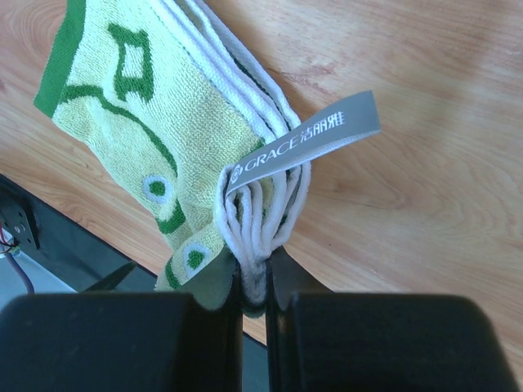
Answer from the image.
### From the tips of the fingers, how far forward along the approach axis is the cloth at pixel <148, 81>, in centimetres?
approx. 5.2cm

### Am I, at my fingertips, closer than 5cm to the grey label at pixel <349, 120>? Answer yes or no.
no

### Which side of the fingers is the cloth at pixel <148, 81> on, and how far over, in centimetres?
4.9cm left

